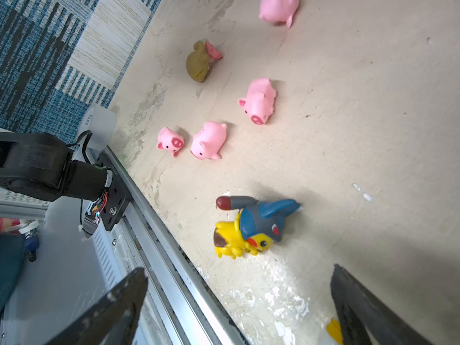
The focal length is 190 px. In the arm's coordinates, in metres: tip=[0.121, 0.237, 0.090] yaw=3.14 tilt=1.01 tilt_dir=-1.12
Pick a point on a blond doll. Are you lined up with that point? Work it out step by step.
Blond doll: at (203, 61)
Spot straight below the gripper: (293, 271)
Error right in the picture ~ -0.089 m
Error up in the picture ~ 0.246 m
Picture right, in the arm's axes = (cos(yaw), sin(yaw)) = (cos(3.14), sin(3.14)) = (-1.000, 0.002)
Picture up, in the arm's axes = (-sin(yaw), cos(yaw)) = (-0.002, -1.000)
Move = error right * picture right + error up * picture up = -0.089 * (-1.000, 0.002) + 0.246 * (-0.002, -1.000) = (0.089, -0.246) m
Goal = tip + move = (0.121, 0.237) + (0.089, -0.246) = (0.210, -0.009) m
Length of the move = sqrt(0.089**2 + (-0.246)**2) = 0.262 m
Lined up (within 0.02 m)? 0.262 >= 0.02, so no
